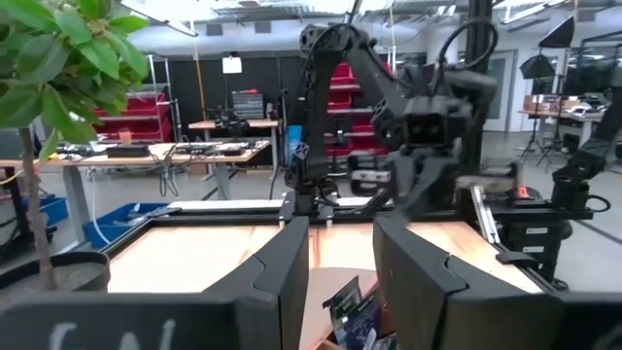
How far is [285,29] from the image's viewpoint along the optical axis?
4651 millimetres

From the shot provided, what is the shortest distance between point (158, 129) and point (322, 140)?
13.450 feet

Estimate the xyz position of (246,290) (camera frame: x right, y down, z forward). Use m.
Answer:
(-0.013, 0.022, 0.060)

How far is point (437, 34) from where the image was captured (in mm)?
4577

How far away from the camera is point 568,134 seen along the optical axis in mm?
4224

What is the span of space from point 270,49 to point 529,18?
3.753 meters

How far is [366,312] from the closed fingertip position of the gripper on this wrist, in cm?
25.3

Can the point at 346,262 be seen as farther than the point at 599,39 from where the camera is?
No

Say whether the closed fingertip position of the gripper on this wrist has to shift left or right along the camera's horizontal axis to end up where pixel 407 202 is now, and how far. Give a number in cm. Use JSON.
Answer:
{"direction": "right", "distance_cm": 8.0}

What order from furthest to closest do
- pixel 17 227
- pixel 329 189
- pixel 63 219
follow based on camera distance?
1. pixel 63 219
2. pixel 17 227
3. pixel 329 189

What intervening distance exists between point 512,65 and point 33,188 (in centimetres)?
564.9

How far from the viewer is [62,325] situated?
3.5cm

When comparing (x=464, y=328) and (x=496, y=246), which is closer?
(x=464, y=328)

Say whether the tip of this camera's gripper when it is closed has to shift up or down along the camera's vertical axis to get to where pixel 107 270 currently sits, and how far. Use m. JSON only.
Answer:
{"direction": "down", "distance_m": 0.092}

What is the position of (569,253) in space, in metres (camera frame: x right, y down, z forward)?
(1.845, 0.544, 2.246)

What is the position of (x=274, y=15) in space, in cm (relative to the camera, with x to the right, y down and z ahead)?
(-57.1, -238.1, 457.7)

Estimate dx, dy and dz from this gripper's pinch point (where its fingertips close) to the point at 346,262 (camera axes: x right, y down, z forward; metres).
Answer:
(0.048, 0.130, 0.446)

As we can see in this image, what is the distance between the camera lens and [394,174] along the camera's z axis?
34.6 centimetres

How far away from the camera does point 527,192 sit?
5.423 feet

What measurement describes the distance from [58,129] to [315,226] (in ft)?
1.701

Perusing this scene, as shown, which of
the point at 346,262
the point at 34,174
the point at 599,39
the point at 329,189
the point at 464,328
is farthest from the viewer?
the point at 599,39

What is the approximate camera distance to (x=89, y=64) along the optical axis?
281 mm

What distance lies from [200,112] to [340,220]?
14.158ft

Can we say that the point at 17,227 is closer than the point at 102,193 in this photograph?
Yes

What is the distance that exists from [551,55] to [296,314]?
578.7cm

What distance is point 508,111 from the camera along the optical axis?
4.726 m

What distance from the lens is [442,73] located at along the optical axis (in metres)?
0.389
